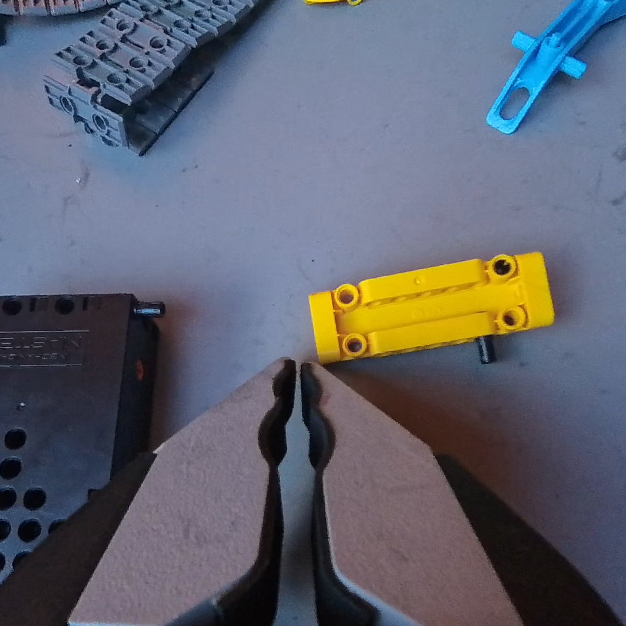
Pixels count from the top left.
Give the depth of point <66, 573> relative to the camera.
6.4 cm
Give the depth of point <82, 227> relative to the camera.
18.5 cm
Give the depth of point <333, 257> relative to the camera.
17.5 cm
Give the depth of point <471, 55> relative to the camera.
21.3 cm
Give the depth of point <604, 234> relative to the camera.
17.6 cm
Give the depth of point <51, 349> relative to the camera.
13.6 cm
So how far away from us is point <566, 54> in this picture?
18.9 cm
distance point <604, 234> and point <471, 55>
9.0 cm
